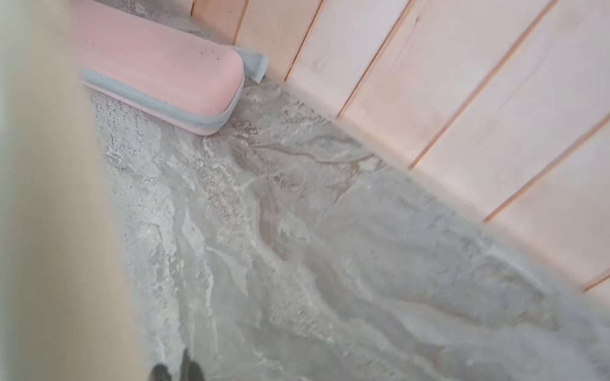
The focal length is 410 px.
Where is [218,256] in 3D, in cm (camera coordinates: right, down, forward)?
(-5.7, 4.0, 26.3)

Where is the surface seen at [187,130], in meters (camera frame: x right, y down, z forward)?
(-0.092, -0.044, 0.310)

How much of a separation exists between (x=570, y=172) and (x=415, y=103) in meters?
0.112

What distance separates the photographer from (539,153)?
0.371 meters

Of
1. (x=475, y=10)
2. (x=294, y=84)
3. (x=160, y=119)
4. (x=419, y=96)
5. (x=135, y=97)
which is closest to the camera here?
(x=135, y=97)

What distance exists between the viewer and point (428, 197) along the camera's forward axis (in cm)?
37.2

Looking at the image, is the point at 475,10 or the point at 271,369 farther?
the point at 475,10

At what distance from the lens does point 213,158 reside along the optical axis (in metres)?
0.309

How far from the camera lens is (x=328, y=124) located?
382mm

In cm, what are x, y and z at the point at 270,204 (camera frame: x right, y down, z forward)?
(-2.7, 0.9, 30.5)

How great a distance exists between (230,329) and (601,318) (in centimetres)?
26.5

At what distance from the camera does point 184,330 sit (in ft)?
0.747

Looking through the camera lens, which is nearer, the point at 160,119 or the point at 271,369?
the point at 271,369

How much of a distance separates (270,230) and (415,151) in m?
0.175

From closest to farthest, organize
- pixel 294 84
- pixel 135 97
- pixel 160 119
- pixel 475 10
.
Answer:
1. pixel 135 97
2. pixel 160 119
3. pixel 475 10
4. pixel 294 84

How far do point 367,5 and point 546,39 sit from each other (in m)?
0.122

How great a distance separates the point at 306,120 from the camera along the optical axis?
0.376 m

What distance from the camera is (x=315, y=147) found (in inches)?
14.12

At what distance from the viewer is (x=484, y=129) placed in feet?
1.245

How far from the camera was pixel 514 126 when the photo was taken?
36.9 cm

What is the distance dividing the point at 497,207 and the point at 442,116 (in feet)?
0.276

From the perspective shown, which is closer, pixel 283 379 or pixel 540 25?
pixel 283 379

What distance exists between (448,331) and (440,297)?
21 millimetres
